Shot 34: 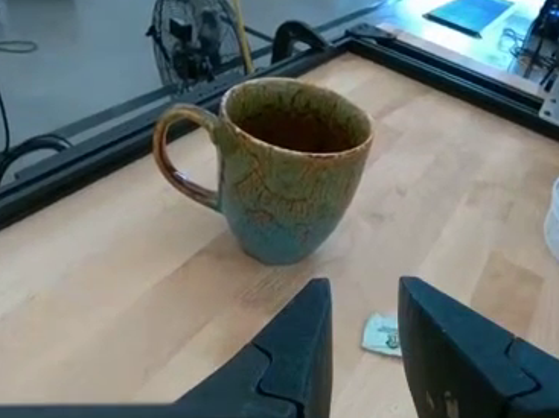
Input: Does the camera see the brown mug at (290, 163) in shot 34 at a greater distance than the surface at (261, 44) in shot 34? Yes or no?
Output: no
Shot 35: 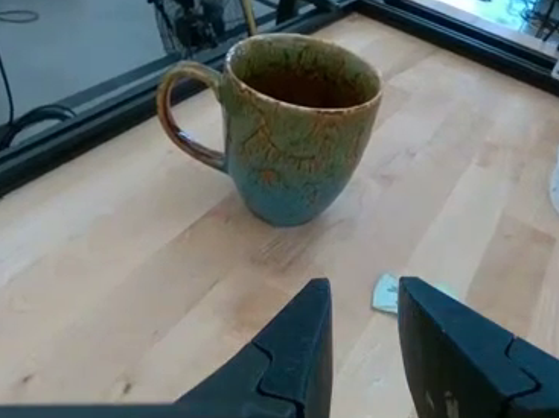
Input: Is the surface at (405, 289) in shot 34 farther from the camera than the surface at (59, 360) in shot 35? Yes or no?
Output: no
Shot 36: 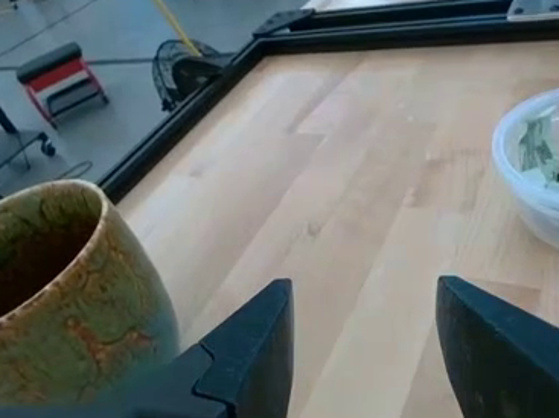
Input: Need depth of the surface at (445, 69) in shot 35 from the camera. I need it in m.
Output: 0.62
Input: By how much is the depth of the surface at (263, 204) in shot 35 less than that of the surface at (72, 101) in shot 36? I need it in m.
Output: 2.95
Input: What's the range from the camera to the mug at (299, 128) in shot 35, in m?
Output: 0.29
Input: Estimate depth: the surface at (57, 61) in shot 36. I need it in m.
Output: 3.12
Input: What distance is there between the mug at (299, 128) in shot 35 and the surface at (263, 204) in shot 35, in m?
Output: 0.08
